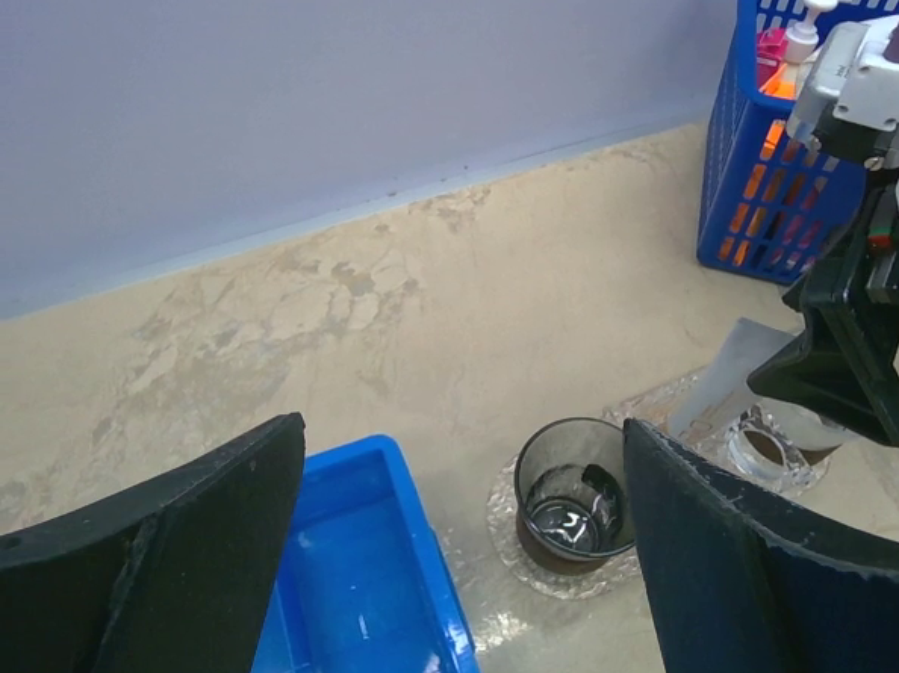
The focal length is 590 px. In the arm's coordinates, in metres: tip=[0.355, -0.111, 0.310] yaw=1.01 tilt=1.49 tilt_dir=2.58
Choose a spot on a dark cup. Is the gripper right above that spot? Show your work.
Dark cup: at (569, 477)
Spot straight below the gripper: (469, 622)
Offset right in the image ≈ 0.064 m
Offset up in the image ≈ 0.090 m
Image right, in the arm's axes = (cos(yaw), sin(yaw)) = (cos(1.01), sin(1.01)) = (0.532, 0.847)
Image up, in the arm's axes = (-sin(yaw), cos(yaw)) = (-0.847, 0.532)
Move = offset right * image right + offset up * image up = 0.064 * (0.532, 0.847) + 0.090 * (-0.847, 0.532) = (-0.042, 0.102) m
Target = tip + move = (0.355, -0.111) + (-0.042, 0.102) = (0.313, -0.009) m
Distance to move = sqrt((-0.042)^2 + 0.102^2) = 0.110 m
Lined up (within 0.02 m)? 0.110 >= 0.02, so no
